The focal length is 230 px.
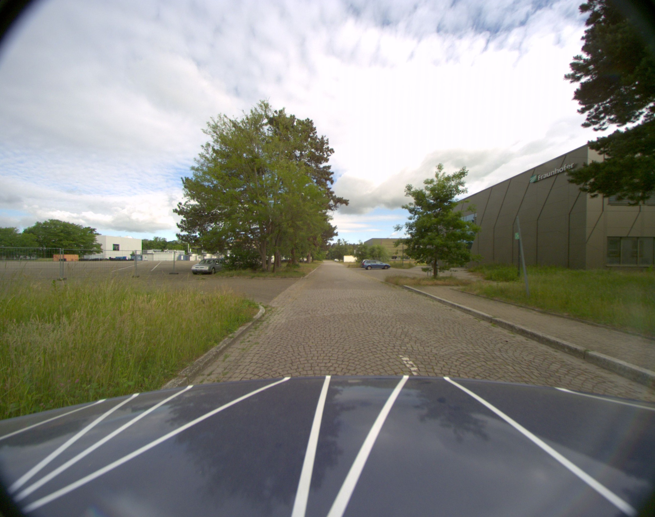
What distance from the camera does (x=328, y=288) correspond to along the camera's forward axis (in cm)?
1243

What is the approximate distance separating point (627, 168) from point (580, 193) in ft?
4.32

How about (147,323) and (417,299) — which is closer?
(147,323)

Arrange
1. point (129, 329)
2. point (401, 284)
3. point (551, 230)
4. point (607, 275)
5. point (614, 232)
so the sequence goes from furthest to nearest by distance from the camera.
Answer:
point (551, 230) → point (614, 232) → point (607, 275) → point (401, 284) → point (129, 329)

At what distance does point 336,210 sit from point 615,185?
2571 centimetres

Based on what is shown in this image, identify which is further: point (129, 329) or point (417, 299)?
point (417, 299)

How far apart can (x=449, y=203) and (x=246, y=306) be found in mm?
13437

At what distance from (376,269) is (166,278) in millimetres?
26035

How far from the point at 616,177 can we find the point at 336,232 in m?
52.6

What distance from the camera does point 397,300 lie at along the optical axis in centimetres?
939

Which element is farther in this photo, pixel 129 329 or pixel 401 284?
pixel 401 284

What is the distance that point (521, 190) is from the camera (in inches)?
899

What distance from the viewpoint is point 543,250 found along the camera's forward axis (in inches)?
807

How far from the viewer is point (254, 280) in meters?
17.2

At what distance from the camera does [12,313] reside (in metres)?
3.72

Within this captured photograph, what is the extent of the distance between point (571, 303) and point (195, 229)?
26.9m

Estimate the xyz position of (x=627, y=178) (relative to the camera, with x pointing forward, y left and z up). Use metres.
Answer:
(7.53, -9.78, 2.71)

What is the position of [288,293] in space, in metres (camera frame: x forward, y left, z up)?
(11.17, 1.97, -1.60)

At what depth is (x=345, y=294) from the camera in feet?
34.1

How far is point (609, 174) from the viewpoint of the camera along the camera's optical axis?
7.73 m

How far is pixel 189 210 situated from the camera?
23483mm

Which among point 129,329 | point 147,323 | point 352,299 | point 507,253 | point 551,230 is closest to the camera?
point 147,323

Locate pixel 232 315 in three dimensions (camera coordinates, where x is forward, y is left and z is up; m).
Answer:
(5.48, 2.30, -1.31)
